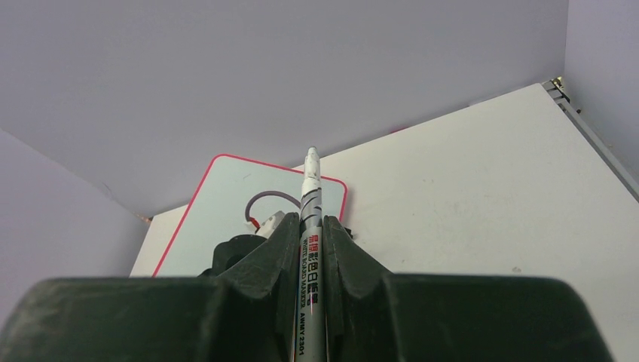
Query: Determine whether the spot at pixel (99, 127) is positioned farther from the camera than the spot at pixel (552, 228).
Result: Yes
Query: depth from camera for the spot at pixel (420, 127)
Result: About 29.5 in
Query: For this image, determine the depth of the spot at pixel (386, 170).
Result: About 28.2 in
Query: For my depth test, please say which of the spot at pixel (276, 147) and the spot at pixel (394, 76) is the farther object.
Result: The spot at pixel (276, 147)
Query: For this image, determine the depth of the spot at pixel (44, 179).
Result: About 32.5 in
